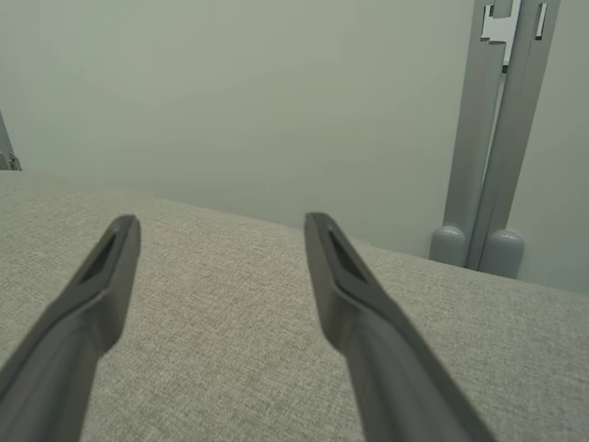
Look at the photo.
Is pixel 107,2 set back farther from the camera than pixel 314,334?
a. No
b. Yes
b.
Measure pixel 107,2 to pixel 205,251, straight line.
a. 28.9 inches
b. 19.7 inches
b.
How far back from the lens is pixel 300,146?
a. 22.8 inches
b. 5.0 inches
c. 10.6 inches
d. 2.3 inches
a.
Distance of pixel 13,228 from the lens?
a. 12.1 inches
b. 17.5 inches
a.
